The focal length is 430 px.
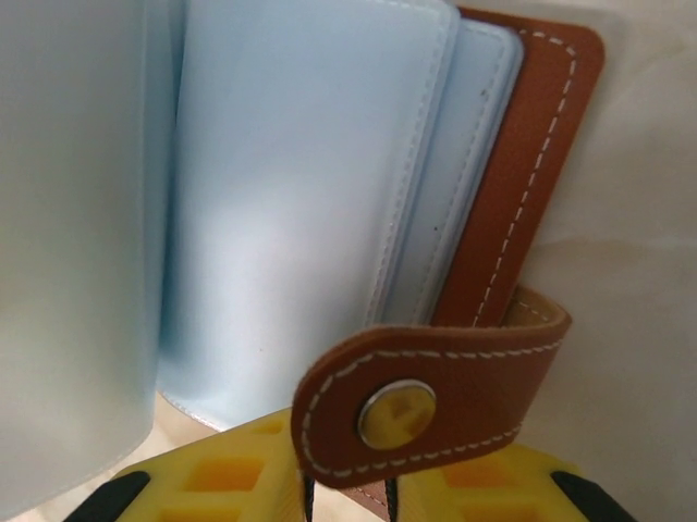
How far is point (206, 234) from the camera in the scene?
8.8 cm

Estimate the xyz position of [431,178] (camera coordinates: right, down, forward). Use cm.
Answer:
(1.3, -1.4, 6.9)

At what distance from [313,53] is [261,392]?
68 mm

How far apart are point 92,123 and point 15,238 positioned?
2.2 cm

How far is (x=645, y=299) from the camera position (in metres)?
0.069

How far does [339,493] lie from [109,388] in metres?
0.060

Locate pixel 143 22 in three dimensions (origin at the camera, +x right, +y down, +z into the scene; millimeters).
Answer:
(-34, -41, 70)

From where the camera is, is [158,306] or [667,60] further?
[158,306]

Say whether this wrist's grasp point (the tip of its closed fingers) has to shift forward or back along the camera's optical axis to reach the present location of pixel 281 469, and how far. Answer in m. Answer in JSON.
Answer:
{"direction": "back", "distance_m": 0.027}

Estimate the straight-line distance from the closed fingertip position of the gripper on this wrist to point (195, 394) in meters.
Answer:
0.039

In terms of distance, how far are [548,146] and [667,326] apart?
0.116ft

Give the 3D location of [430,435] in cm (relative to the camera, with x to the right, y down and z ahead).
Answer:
(1.1, 2.2, 5.5)

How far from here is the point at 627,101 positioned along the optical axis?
0.065 metres

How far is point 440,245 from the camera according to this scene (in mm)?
71

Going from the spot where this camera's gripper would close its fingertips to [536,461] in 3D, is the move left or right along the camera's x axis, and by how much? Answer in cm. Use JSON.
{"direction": "right", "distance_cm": 2.9}

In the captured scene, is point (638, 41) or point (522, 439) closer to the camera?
point (638, 41)

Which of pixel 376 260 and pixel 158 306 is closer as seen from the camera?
pixel 376 260

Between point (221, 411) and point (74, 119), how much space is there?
2.68 inches

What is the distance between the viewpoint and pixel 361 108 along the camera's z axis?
6.9 cm

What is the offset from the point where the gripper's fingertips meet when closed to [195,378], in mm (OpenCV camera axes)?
(-37, -8, 8)

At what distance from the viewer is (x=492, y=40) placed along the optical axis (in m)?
0.062

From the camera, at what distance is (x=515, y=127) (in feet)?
0.216

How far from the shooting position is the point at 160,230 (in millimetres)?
89

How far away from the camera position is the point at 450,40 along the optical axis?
62 millimetres
